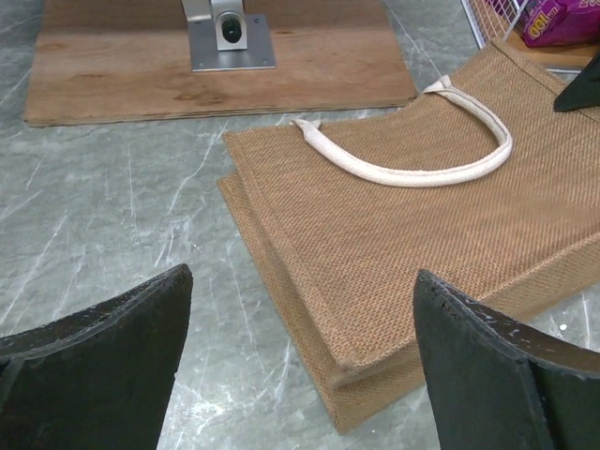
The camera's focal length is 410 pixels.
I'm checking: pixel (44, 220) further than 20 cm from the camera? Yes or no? Yes
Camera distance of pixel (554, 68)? Close to 56.0 cm.
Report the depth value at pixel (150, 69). 47.6 cm, roughly.
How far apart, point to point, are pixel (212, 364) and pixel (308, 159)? Close to 19.3 cm.
